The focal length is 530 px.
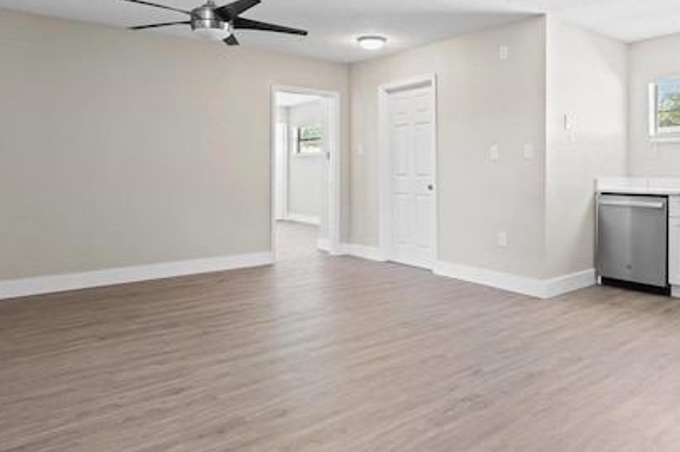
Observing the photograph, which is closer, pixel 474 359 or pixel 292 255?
pixel 474 359

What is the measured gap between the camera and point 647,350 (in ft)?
10.4

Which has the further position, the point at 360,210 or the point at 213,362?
the point at 360,210

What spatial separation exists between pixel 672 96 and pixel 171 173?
5187mm

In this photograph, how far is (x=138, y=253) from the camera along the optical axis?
18.4 ft

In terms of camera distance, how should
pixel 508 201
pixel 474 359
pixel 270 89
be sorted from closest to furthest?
pixel 474 359 → pixel 508 201 → pixel 270 89

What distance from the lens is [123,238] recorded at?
5503 millimetres

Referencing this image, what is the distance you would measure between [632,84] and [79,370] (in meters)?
5.43

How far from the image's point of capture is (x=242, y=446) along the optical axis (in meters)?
2.27

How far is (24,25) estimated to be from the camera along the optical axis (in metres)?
4.88

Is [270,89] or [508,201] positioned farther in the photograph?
[270,89]

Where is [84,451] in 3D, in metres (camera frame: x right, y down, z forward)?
(-0.99, 0.87, 2.29)

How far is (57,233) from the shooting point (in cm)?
518

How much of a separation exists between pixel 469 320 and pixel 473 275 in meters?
1.38

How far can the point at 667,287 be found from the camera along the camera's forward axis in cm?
447

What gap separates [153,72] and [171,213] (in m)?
1.46

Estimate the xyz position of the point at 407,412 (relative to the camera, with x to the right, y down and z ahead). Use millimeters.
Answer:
(317, 842, 2499)

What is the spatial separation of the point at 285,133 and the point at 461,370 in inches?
359

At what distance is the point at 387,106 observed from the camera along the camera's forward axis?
6.39m

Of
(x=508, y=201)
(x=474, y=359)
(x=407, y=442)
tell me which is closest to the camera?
(x=407, y=442)

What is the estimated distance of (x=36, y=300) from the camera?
487 centimetres

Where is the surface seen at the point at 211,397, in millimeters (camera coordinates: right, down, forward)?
(-610, 821, 2752)

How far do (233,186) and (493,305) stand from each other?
3.23 metres
